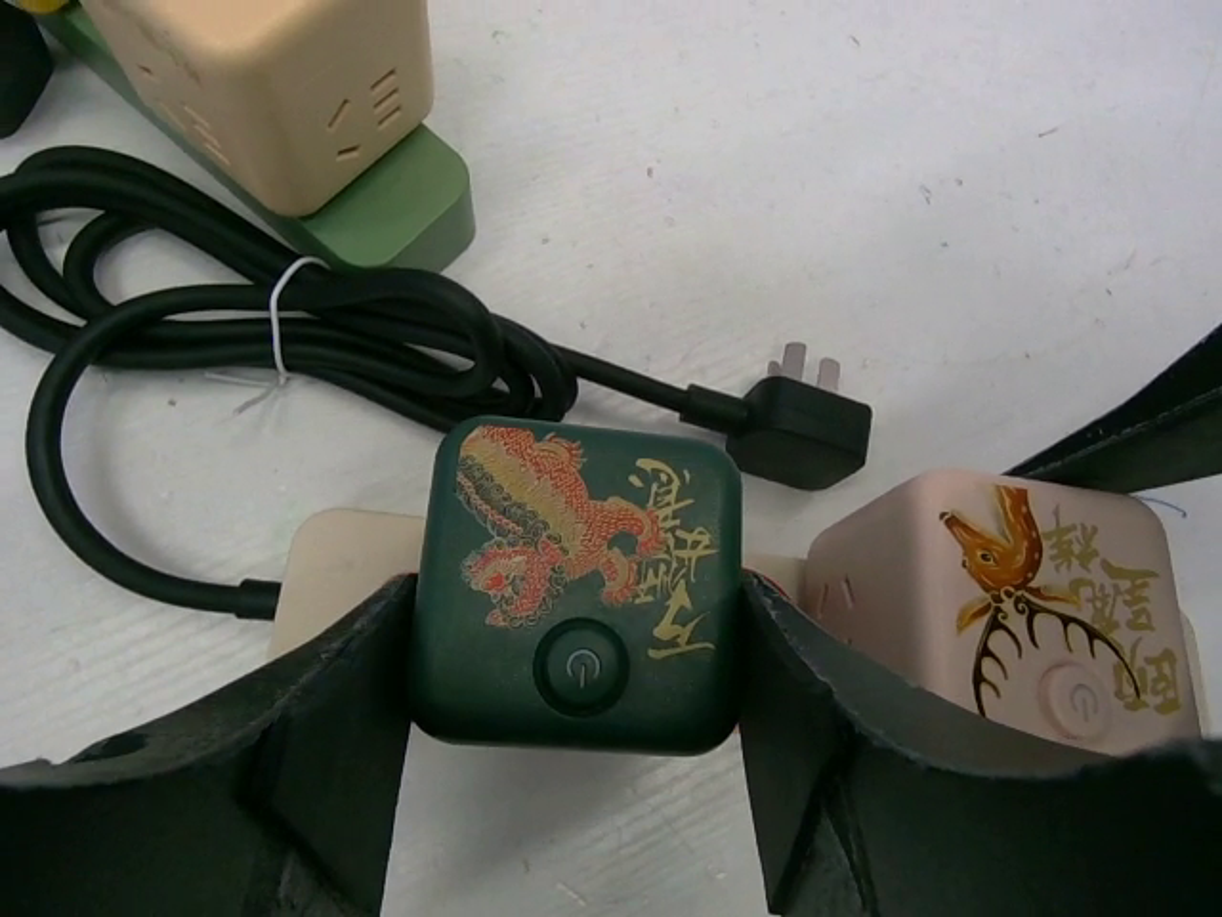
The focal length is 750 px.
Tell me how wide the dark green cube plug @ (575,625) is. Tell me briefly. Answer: Best guess: 0.053 m.
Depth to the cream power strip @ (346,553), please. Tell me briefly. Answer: It's 0.193 m away.
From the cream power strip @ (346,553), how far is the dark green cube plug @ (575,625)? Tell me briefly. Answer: Best guess: 0.097 m.
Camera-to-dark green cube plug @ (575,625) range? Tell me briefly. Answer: Approximately 0.120 m.
